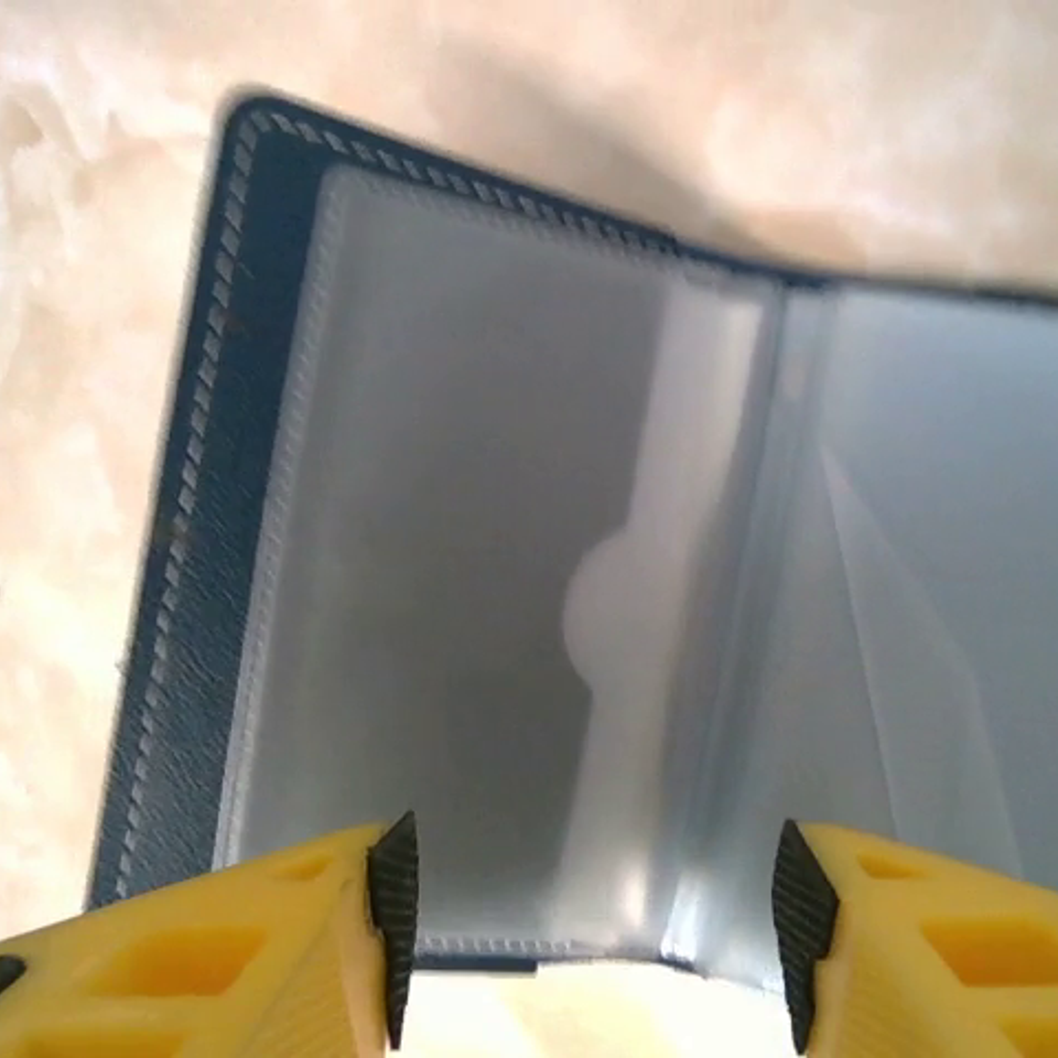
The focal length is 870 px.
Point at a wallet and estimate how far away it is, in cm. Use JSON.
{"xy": [605, 545], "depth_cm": 11.9}
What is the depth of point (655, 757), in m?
0.12
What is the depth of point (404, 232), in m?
0.10
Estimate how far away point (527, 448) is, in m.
0.11
